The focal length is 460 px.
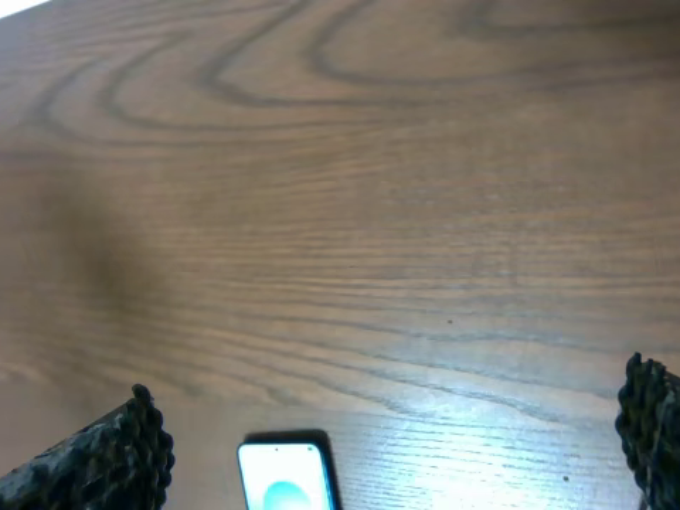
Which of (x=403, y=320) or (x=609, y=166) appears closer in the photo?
(x=609, y=166)

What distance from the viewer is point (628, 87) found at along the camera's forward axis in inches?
9.27

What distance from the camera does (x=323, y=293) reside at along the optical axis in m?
0.322

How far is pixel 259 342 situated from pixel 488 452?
0.574 feet

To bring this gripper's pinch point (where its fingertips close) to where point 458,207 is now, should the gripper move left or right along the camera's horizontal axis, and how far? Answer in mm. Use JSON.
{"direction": "right", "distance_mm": 66}

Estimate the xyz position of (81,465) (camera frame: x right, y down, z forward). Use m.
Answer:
(-0.041, 0.033, 0.076)

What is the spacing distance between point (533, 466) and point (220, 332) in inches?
9.37

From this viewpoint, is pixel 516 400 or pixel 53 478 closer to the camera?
pixel 53 478

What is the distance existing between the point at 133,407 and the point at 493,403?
23.4cm

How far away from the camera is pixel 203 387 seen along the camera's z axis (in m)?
0.371

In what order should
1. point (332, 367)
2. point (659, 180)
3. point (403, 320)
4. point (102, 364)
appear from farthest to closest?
point (102, 364) → point (332, 367) → point (403, 320) → point (659, 180)

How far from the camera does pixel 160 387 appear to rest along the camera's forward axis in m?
0.391

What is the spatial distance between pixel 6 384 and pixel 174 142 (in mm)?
314

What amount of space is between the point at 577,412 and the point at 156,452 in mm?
239

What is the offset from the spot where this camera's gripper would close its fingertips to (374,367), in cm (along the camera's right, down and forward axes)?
(1.6, 4.1, 21.2)

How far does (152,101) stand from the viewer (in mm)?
383

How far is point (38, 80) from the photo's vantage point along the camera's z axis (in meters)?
0.442

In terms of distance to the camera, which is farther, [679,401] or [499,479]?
[499,479]

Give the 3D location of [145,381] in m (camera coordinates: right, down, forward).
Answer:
(-0.162, 0.106, 0.398)

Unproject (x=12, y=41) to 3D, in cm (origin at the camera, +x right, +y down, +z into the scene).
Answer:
(-30.8, -20.1, 45.5)

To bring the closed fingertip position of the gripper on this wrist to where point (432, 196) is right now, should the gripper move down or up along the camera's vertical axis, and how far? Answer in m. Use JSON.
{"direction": "up", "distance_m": 0.071}

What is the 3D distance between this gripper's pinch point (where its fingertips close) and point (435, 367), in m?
0.205

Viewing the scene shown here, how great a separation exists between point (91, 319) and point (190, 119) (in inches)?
7.91

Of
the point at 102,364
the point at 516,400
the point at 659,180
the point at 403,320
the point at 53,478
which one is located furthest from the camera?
the point at 102,364

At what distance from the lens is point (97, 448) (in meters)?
0.079

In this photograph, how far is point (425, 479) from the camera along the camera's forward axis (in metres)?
0.295

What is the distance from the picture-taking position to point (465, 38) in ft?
0.894
